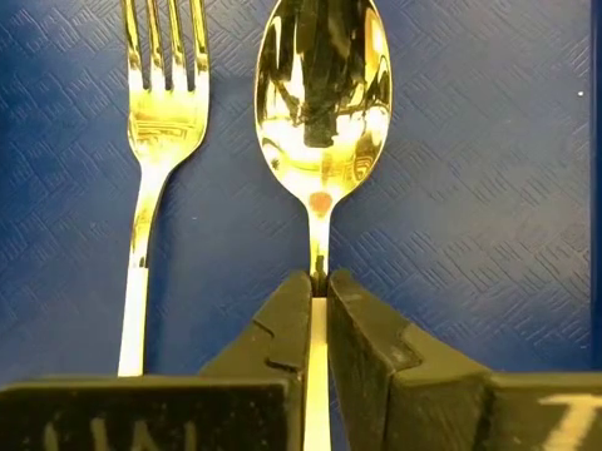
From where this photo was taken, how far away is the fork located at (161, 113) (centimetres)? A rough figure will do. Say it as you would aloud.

Twelve centimetres

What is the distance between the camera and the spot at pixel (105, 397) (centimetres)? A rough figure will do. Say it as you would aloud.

Three centimetres

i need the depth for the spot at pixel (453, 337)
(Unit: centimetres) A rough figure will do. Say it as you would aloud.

Eleven centimetres

